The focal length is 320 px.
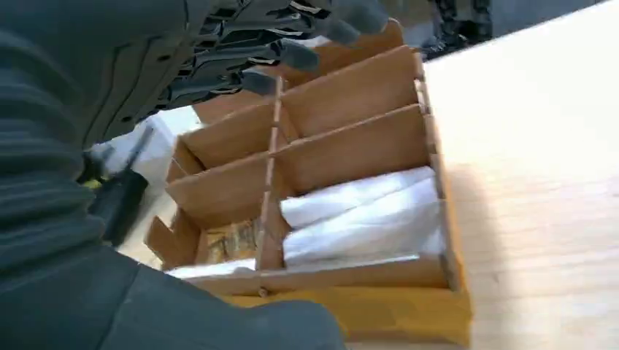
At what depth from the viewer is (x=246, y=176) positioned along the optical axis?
224 mm

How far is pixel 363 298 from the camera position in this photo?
15.9cm

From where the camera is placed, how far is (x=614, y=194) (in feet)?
0.653

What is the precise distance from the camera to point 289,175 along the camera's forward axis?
21.6 cm

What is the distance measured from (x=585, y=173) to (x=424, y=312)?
16.8cm

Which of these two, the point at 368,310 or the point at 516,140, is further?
the point at 516,140

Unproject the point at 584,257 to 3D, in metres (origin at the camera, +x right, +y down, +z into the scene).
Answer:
(0.155, 0.046, 0.177)

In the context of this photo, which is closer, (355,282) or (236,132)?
(355,282)

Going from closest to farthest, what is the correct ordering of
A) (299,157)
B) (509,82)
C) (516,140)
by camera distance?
1. (299,157)
2. (516,140)
3. (509,82)

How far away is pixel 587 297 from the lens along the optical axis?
16.1cm

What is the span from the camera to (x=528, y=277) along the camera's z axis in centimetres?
18.0

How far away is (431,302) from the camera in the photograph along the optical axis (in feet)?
0.485

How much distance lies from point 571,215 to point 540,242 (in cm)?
3.0

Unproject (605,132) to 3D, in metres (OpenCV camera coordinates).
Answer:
(0.230, -0.035, 0.243)

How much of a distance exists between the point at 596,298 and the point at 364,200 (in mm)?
126

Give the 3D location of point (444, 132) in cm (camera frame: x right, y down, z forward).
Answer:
(14.2, -4.7, 33.0)

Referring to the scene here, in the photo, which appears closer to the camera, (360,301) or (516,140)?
(360,301)

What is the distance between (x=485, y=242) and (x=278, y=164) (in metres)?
0.146

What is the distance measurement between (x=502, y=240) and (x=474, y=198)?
0.148ft

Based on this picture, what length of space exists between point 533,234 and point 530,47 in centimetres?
32.1

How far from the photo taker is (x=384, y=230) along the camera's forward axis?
0.170 m

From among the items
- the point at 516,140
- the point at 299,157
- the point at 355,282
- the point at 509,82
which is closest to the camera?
the point at 355,282

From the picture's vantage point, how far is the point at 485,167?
264 millimetres
